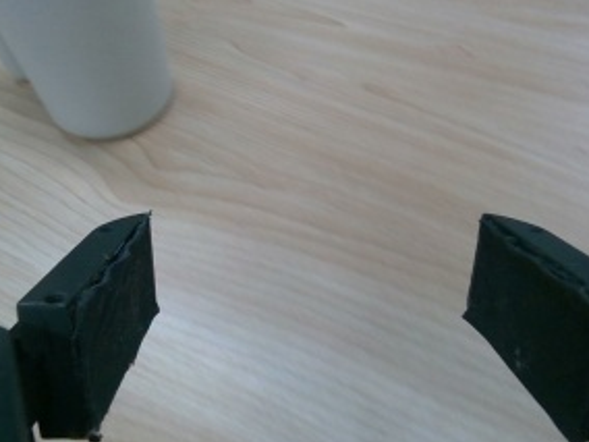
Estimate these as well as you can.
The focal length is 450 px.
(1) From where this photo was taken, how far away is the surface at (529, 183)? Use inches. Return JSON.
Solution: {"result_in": 8.8}
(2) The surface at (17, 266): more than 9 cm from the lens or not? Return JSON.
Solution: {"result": true}
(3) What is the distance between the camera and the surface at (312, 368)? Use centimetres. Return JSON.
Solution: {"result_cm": 17.1}
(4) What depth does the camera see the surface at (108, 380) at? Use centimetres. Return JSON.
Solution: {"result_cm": 7.3}
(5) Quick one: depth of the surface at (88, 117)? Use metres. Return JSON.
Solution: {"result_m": 0.223}
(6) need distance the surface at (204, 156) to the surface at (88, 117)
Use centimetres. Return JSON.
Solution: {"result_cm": 6.2}
